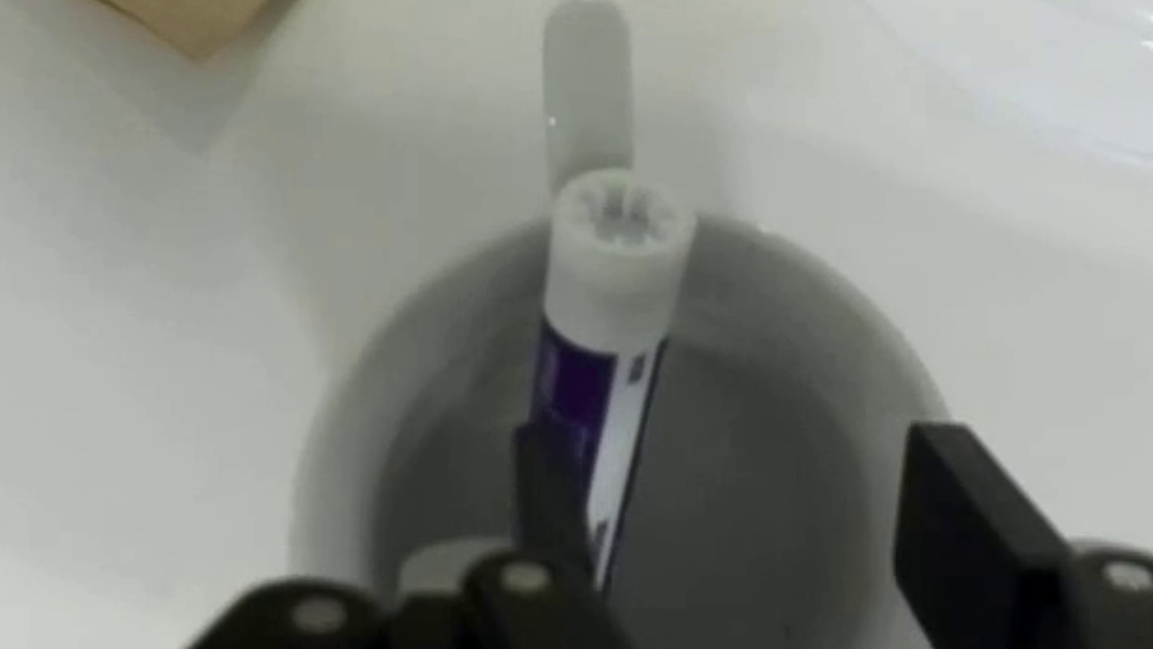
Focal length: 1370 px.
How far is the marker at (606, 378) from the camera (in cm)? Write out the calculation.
Physical span: about 1.6 cm
Endpoints: (538, 361), (654, 390)
Span in pixels = sqrt((654 - 538)^2 + (390 - 361)^2) = 120 px
Distance = focal length * physical span / span in pixels = 1370 * 1.6 / 120 = 18.3 cm
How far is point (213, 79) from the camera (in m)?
0.292
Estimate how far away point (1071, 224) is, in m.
0.290
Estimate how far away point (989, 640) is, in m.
0.138
